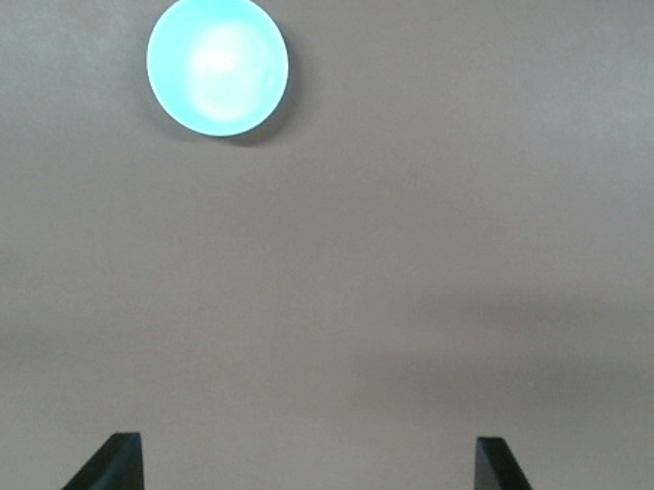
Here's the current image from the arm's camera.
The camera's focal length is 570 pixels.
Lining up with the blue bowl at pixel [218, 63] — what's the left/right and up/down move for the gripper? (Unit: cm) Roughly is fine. left 11 centimetres / up 18 centimetres
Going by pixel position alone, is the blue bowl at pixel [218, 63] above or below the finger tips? above
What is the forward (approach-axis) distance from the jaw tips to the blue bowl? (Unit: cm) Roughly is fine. roughly 38 centimetres
